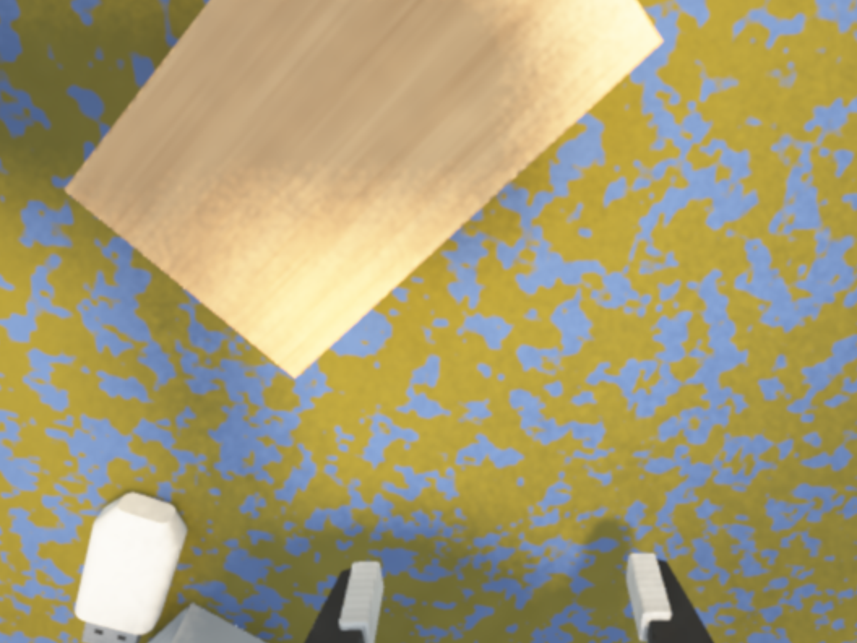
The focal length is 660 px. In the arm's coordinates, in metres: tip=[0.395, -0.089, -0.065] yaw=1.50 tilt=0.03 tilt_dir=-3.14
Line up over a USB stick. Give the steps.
USB stick: pixel (129, 570)
Going straight down, the gripper lands at: (503, 511)
Gap right in the picture ≈ -0.084 m
Gap up in the picture ≈ -0.005 m
Picture right, in the arm's axes = (cos(yaw), sin(yaw)) = (cos(1.50), sin(1.50)) = (0.071, 0.997)
Picture up, in the arm's axes = (-sin(yaw), cos(yaw)) = (-0.997, 0.071)
Move = gap right × picture right + gap up × picture up = -0.084 × (0.071, 0.997) + (-0.005) × (-0.997, 0.071) = (-0.001, -0.084) m
Target = tip + move = (0.395, -0.089) + (-0.001, -0.084) = (0.394, -0.173) m
Distance to move = √((-0.001)² + (-0.084)²) = 0.084 m
Lined up to begin with (within 0.02 m)? 0.084 ≥ 0.02, so no
